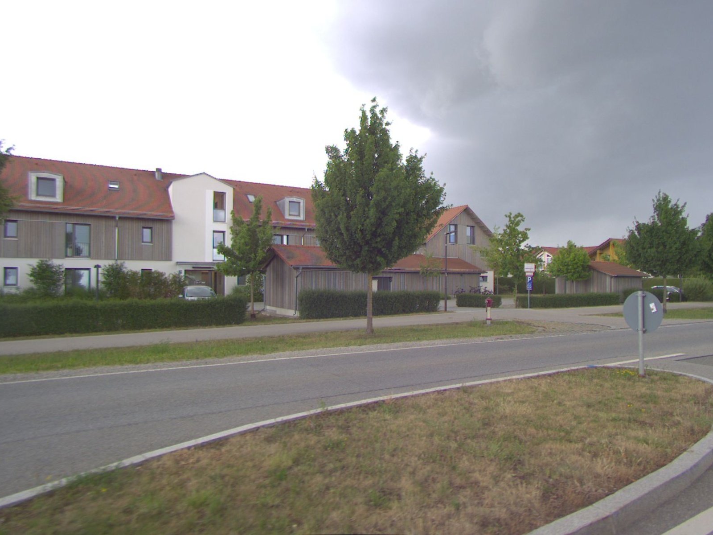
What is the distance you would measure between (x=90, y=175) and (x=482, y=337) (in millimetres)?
31541

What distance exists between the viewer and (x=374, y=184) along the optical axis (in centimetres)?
1293

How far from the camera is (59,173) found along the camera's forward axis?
1142 inches

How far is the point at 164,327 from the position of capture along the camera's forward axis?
1528 centimetres

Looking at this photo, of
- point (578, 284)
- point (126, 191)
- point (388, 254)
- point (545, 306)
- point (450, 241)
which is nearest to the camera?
point (388, 254)

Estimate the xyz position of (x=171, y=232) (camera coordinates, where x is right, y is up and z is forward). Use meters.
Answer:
(-13.44, 2.47, 31.95)

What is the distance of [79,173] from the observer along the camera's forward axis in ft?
104

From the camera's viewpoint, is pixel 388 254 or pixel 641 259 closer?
pixel 388 254

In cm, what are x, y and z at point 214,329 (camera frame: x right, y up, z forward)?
(-477, -199, 1475)

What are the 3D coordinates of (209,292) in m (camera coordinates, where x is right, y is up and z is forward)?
(-6.03, -0.97, 18.02)

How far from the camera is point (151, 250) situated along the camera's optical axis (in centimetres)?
3118

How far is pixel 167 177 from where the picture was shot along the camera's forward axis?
32.4 meters

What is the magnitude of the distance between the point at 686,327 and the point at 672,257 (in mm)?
12712

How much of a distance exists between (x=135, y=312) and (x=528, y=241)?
75.3ft

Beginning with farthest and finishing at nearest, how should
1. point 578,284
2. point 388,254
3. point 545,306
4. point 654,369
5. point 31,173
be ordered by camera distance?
point 578,284
point 31,173
point 545,306
point 388,254
point 654,369

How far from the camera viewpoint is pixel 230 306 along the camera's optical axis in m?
18.3

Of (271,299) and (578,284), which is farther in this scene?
(578,284)

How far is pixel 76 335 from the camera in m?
13.4

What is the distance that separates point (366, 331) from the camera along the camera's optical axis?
47.2ft

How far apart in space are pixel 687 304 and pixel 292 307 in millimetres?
25001

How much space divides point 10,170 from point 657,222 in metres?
39.9

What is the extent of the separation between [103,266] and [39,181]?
631 cm
